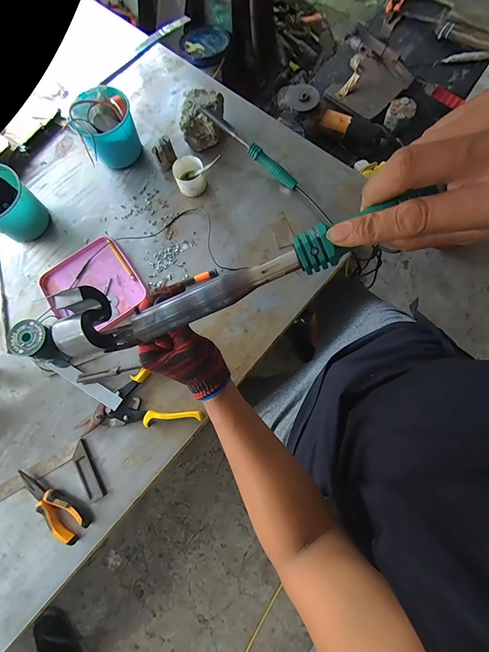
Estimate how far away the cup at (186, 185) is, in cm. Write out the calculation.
Opposite edges: (189, 154), (189, 197)
Real size across the view ≈ 9.5 cm
Size in the image = 197 − 154 = 43 px
Focal length ≈ 310 px
Depth = focal length × real size / size in the image = 310 × 9.5 / 43 = 68.5 cm
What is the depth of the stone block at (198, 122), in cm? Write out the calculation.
Opposite edges: (201, 88), (201, 152)
Real size across the view ≈ 14.7 cm
Size in the image = 152 − 88 = 64 px
Depth = focal length × real size / size in the image = 310 × 14.7 / 64 = 71.2 cm
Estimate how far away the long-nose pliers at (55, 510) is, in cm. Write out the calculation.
Opposite edges: (18, 472), (87, 528)
Real size across the view ≈ 15.7 cm
Size in the image = √((87 − 18)² + (528 − 472)²) = 89 px
Depth = focal length × real size / size in the image = 310 × 15.7 / 89 = 54.7 cm
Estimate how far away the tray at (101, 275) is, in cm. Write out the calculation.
Opposite edges: (54, 315), (132, 264)
Real size across the view ≈ 19.6 cm
Size in the image = √((132 − 54)² + (315 − 264)²) = 93 px
Depth = focal length × real size / size in the image = 310 × 19.6 / 93 = 65.3 cm
